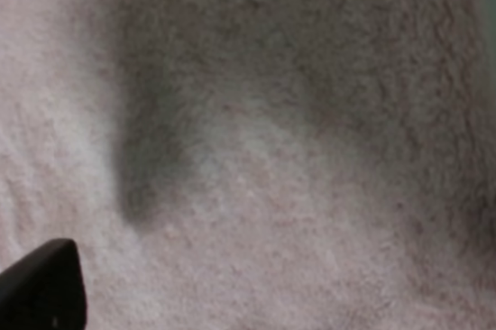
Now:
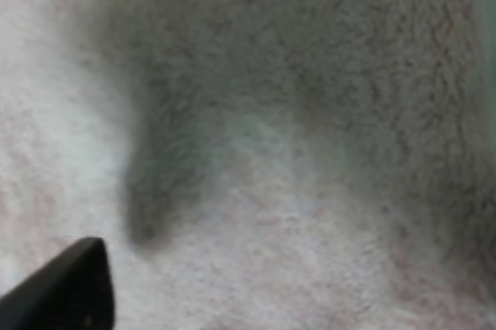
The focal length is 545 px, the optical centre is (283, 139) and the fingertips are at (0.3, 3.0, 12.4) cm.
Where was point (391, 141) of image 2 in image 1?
[402, 138]
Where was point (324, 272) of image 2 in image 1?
[343, 270]
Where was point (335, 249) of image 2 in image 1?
[353, 247]
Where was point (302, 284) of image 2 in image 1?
[322, 283]
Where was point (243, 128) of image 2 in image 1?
[257, 131]
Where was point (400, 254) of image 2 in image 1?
[417, 250]
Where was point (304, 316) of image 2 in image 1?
[325, 315]
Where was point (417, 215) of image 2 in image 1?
[431, 210]
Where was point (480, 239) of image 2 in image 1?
[494, 232]
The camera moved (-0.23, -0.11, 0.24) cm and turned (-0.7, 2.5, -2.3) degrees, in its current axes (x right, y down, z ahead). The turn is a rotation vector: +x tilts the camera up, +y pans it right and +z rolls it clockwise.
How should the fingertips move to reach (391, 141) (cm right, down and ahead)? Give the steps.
In image 1: (402, 138)
Lens distortion: small
Without the rotation = (402, 138) rotated by (0.7, -2.5, 2.3) degrees = (377, 136)
Shift in x = 377 − 391 = -14 px
Pixels from centre = 377 − 283 = 94 px
Depth = (focal length × move right − pixels from centre × move ahead) ÷ shift = (545 × (-0.23) − 94 × 0.24) ÷ (-14) = (-125.35 − 22.56) ÷ (-14) = -147.91 ÷ (-14) = 10.6 cm
Right of the camera = (x − centre x) × depth ÷ focal length = (391 − 283) × 10.6 ÷ 545 = 2.1 cm
Down from the camera = (y − centre y) × depth ÷ focal length = (141 − 139) × 10.6 ÷ 545 = 0.0 cm
Offset = (right, down, depth) − fingertips = (2.1, 0.0, 10.6) − (0.3, 3.0, 12.4) = (1.8, -3.0, -1.8) cm
Between the fingers? no
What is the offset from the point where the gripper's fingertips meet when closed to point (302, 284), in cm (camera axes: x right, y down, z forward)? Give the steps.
In image 1: (322, 283)
Lens distortion: small
Without the rotation = (322, 283) rotated by (0.7, -2.5, 2.3) degrees = (292, 277)
Shift in x = 292 − 302 = -10 px
Pixels from centre = 292 − 283 = 9 px
Depth = (focal length × move right − pixels from centre × move ahead) ÷ shift = (545 × (-0.23) − 9 × 0.24) ÷ (-10) = (-125.35 − 2.16) ÷ (-10) = -127.51 ÷ (-10) = 12.8 cm
Right of the camera = (x − centre x) × depth ÷ focal length = (302 − 283) × 12.8 ÷ 545 = 0.4 cm
Down from the camera = (y − centre y) × depth ÷ focal length = (284 − 139) × 12.8 ÷ 545 = 3.4 cm
Offset = (right, down, depth) − fingertips = (0.4, 3.4, 12.8) − (0.3, 3.0, 12.4) = (0.1, 0.4, 0.4) cm
Between the fingers? yes
